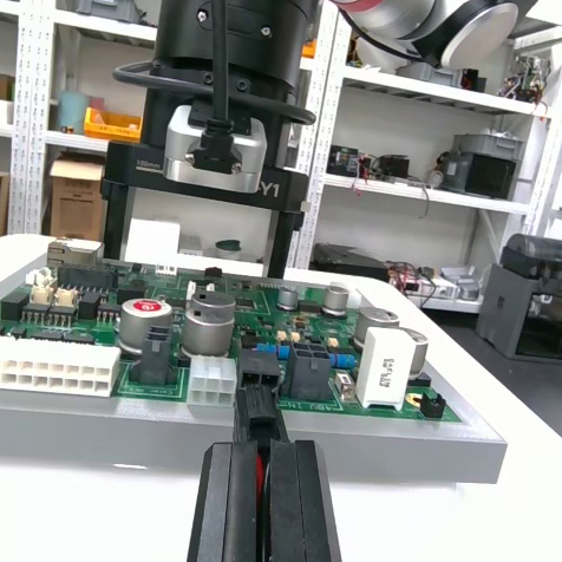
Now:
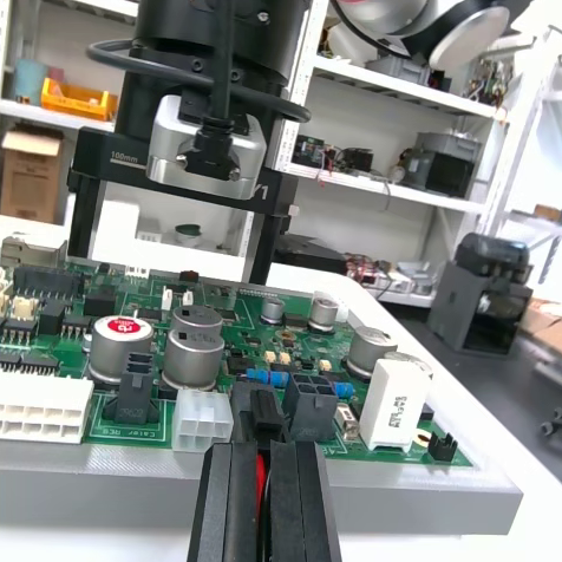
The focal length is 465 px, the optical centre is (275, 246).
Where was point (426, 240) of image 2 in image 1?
[471, 244]
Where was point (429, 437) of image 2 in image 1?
[421, 398]
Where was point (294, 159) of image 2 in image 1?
[329, 170]
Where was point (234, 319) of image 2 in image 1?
[252, 307]
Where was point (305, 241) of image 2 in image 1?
[345, 251]
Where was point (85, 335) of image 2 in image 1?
[117, 319]
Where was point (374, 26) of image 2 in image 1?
[384, 32]
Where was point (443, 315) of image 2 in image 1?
[492, 321]
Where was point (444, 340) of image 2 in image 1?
[495, 346]
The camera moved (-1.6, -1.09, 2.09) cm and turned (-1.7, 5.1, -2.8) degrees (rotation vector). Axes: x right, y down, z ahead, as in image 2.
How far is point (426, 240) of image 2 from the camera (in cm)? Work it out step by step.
Match in image 1: (471, 244)
Lens distortion: small
Corrected for the turn = (471, 244) rotated by (1.7, -5.1, 2.8) degrees = (424, 239)
Parallax in x = 424 - 426 = -2 px, too small to triangulate
Depth by eye ≈ 321.3 cm
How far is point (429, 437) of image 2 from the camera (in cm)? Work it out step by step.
Match in image 1: (421, 398)
Lens distortion: small
Corrected for the turn = (421, 398) rotated by (1.7, -5.1, 2.8) degrees = (369, 385)
Parallax in x = 369 - 429 = -60 px
Pixels from centre = 369 - 275 = 94 px
Depth = (focal length × move right - pixels from centre × move ahead) / parallax = (465 × (-1.6) - 94 × 2.09) / (-60) = (-744 - 196.46) / (-60) = -940.46 / (-60) = 15.7 cm
